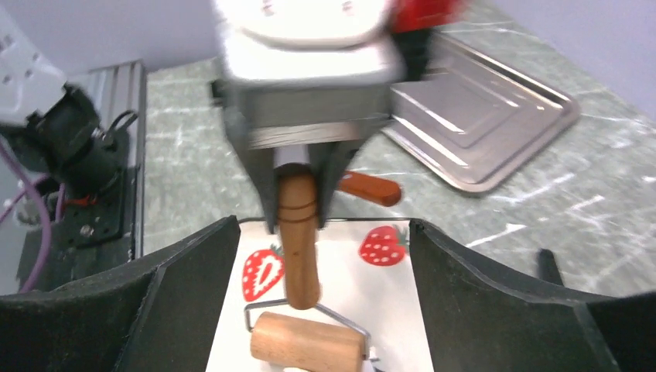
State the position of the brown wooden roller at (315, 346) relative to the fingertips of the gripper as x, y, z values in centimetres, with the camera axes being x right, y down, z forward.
(-1.0, 11.5, 12.6)

